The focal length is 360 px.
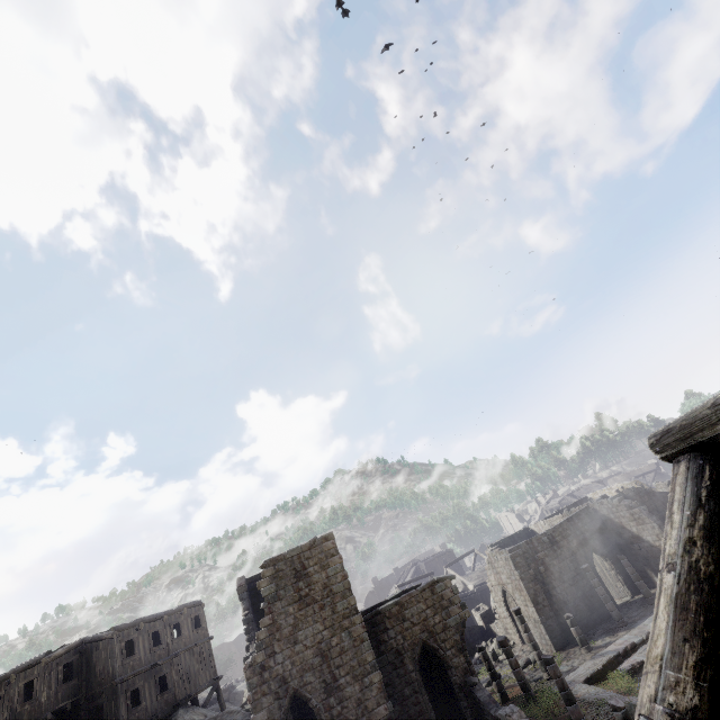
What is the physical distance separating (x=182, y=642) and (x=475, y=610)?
26384 millimetres

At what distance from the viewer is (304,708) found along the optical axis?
20.7 metres

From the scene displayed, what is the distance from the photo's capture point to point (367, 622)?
19.7 m

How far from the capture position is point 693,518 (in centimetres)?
373

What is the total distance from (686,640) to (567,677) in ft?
85.1

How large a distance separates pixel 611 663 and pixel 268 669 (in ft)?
64.4

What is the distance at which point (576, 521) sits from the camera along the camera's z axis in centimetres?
3189

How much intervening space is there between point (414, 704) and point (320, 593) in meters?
7.00

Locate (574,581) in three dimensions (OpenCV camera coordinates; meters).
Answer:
(17.25, 17.79, 28.97)

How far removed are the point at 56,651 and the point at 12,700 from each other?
276cm

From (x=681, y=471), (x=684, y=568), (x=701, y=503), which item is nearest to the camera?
(x=684, y=568)

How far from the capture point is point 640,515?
2866 centimetres

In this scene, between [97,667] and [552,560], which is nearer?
[97,667]

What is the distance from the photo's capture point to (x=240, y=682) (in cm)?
4566

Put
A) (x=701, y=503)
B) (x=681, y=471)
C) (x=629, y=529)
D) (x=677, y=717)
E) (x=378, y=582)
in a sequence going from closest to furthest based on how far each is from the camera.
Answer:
(x=677, y=717) < (x=701, y=503) < (x=681, y=471) < (x=629, y=529) < (x=378, y=582)

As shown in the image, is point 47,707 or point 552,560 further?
point 552,560

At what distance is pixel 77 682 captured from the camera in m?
22.2

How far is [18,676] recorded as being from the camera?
21562mm

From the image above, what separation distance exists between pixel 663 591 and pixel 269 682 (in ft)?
65.8

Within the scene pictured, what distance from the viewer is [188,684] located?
2642 cm

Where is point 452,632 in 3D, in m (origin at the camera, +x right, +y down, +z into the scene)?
(5.15, 15.14, 19.98)

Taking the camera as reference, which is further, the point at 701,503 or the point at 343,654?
the point at 343,654

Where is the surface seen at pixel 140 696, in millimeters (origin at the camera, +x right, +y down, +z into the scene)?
(-14013, 21468, 22938)
